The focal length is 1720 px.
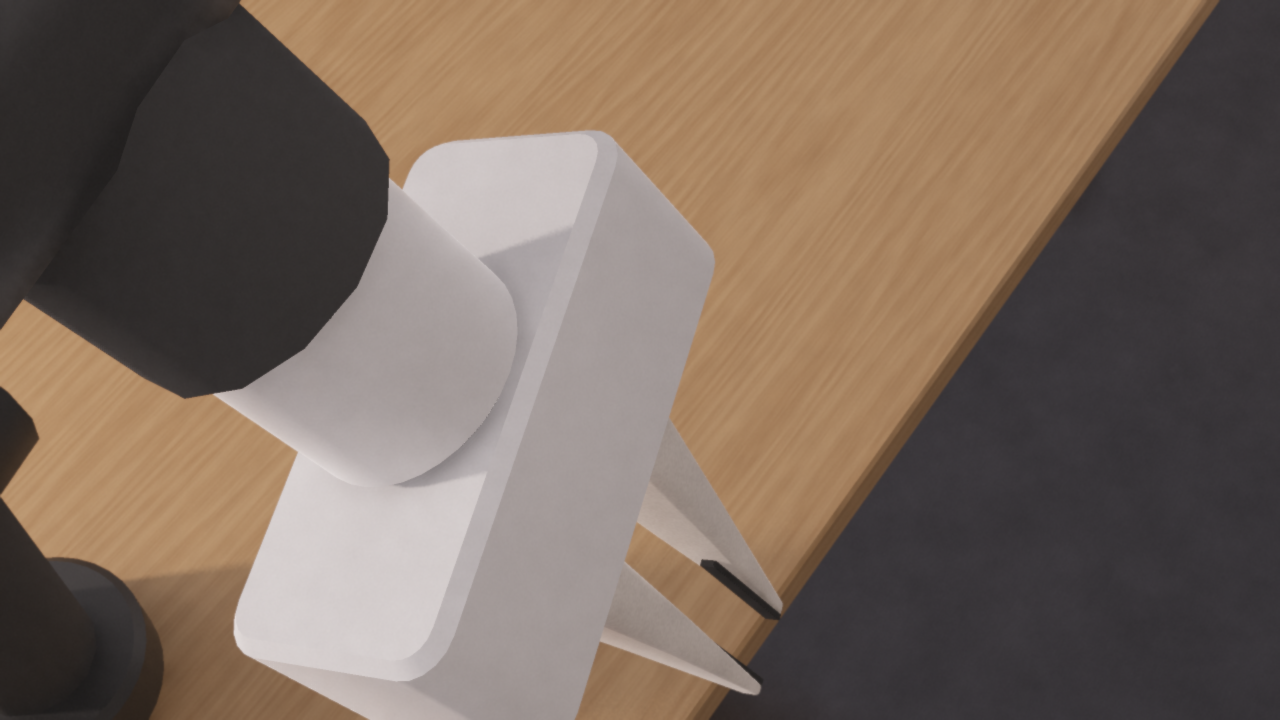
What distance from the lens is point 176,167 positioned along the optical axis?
23.9cm

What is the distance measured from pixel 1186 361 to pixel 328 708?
4.073ft

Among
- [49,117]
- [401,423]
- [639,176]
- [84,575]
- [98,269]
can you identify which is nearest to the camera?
[49,117]

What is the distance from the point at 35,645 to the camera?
0.68 metres

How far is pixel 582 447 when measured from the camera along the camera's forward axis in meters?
0.32

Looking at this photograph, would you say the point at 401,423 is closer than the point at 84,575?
Yes

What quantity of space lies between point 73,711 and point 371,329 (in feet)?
1.62

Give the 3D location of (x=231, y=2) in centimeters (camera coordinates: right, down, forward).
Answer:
(-5.9, -5.2, 24.8)

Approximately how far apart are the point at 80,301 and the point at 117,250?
0.53 inches

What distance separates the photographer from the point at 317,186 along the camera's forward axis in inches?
10.18

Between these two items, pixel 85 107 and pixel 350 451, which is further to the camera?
pixel 350 451

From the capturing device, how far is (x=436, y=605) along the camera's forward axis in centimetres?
28.9

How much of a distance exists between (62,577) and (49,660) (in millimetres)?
62

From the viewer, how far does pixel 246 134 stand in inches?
9.72

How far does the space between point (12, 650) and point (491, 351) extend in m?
0.44

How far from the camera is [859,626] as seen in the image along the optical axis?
1615 millimetres

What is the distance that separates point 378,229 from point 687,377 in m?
0.56

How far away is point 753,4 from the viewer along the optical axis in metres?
0.96

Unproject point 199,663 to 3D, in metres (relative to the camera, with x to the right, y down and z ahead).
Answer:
(-0.194, 0.133, 0.755)

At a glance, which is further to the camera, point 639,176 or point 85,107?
point 639,176

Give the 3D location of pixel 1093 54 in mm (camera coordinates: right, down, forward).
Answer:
(245, -165, 928)

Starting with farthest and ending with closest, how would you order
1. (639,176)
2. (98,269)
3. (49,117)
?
(639,176) > (98,269) > (49,117)

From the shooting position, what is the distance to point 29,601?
0.66m
